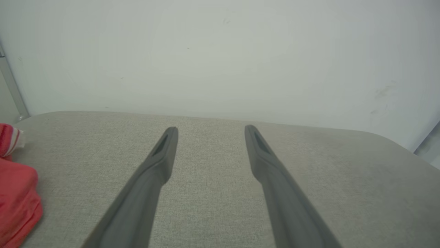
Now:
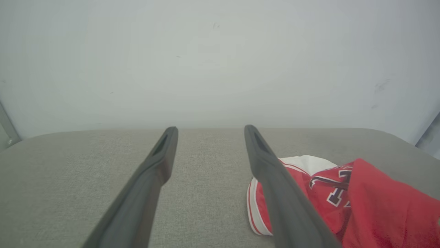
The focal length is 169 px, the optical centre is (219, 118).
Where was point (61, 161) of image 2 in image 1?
[67, 139]
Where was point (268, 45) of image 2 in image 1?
[271, 44]
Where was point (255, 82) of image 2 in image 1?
[256, 80]
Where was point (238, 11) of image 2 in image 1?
[244, 10]
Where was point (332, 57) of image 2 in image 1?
[332, 60]
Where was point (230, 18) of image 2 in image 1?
[236, 16]
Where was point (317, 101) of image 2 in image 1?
[317, 102]
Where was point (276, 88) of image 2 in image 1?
[277, 86]
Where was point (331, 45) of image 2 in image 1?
[332, 48]
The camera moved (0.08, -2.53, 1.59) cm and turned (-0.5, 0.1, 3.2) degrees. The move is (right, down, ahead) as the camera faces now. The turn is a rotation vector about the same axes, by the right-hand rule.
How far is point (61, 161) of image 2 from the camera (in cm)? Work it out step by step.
In image 1: (67, 139)
Lens distortion: too large to triangulate
Depth ≈ 30.0 cm
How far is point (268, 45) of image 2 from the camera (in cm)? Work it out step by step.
In image 1: (271, 44)
Lens distortion: small
Corrected for the turn = (271, 44) rotated by (0.5, -0.1, -3.2) degrees = (267, 39)
Parallax in y = 39 - 45 = -6 px, too small to triangulate
Depth ≈ 52.4 cm
